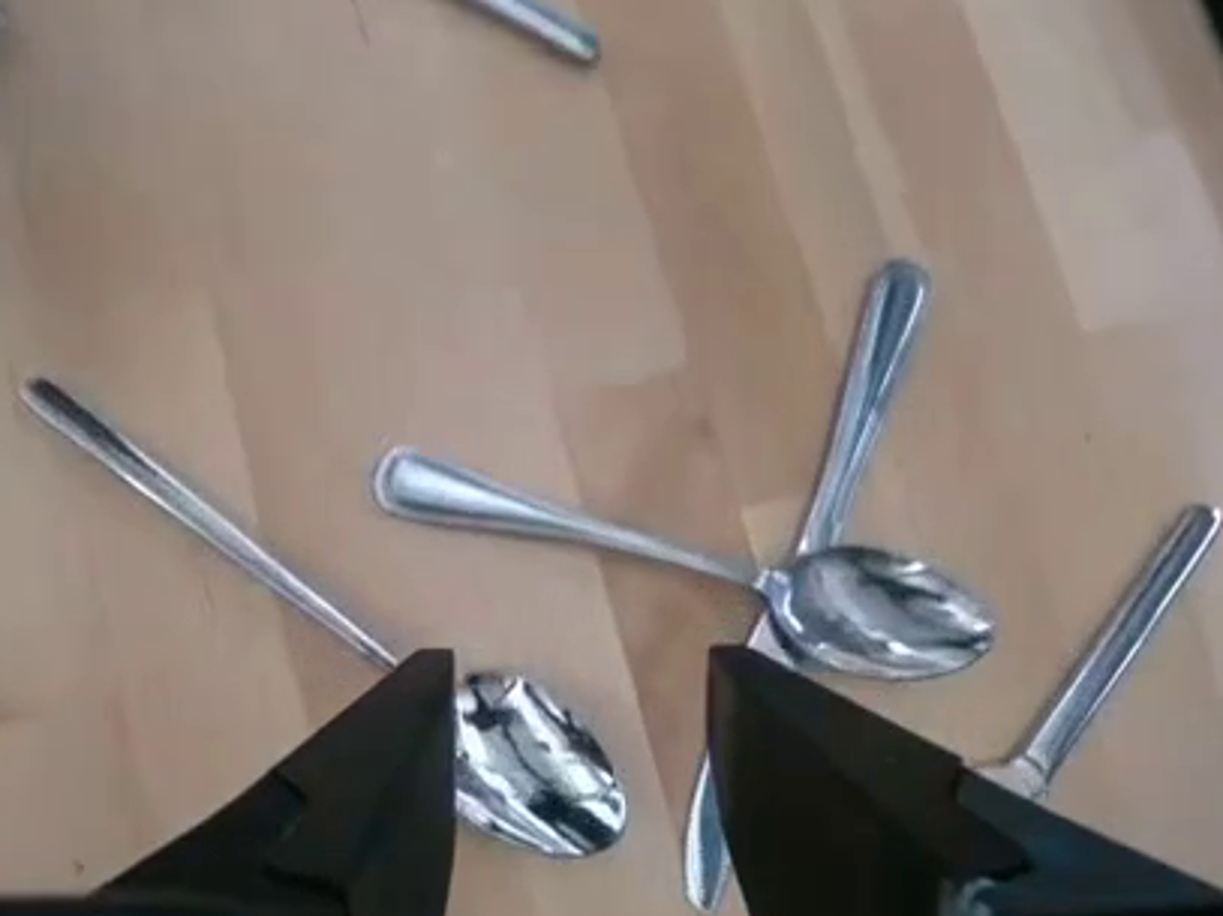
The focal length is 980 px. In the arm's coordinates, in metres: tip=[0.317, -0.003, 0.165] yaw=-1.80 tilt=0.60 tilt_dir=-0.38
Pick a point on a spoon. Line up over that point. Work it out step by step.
Spoon: pixel (536, 782)
Going straight down, the gripper lands at: (464, 738)
Error right in the image ~ 0.017 m
Error up in the image ~ -0.012 m
Image right, in the arm's axes = (cos(yaw), sin(yaw)) = (cos(-1.80), sin(-1.80)) = (-0.227, -0.974)
Image up, in the arm's axes = (-sin(yaw), cos(yaw)) = (0.974, -0.227)
Move = error right * image right + error up * image up = 0.017 * (-0.227, -0.974) + (-0.012) * (0.974, -0.227) = (-0.016, -0.014) m
New position = tip + move = (0.317, -0.003) + (-0.016, -0.014) = (0.301, -0.017) m
Length of the move = sqrt((-0.016)**2 + (-0.014)**2) = 0.021 m
Lined up already (within 0.02 m)? 0.021 >= 0.02, so no
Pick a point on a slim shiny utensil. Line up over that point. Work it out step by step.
Slim shiny utensil: pixel (1170, 557)
Going straight down, the gripper lands at: (464, 738)
Error right in the image ~ 0.231 m
Error up in the image ~ 0.057 m
Image right, in the arm's axes = (cos(yaw), sin(yaw)) = (cos(-1.80), sin(-1.80)) = (-0.227, -0.974)
Image up, in the arm's axes = (-sin(yaw), cos(yaw)) = (0.974, -0.227)
Move = error right * image right + error up * image up = 0.231 * (-0.227, -0.974) + 0.057 * (0.974, -0.227) = (0.003, -0.238) m
New position = tip + move = (0.317, -0.003) + (0.003, -0.238) = (0.320, -0.241) m
Length of the move = sqrt(0.003**2 + (-0.238)**2) = 0.238 m
Lined up already (within 0.02 m)? 0.238 >= 0.02, so no
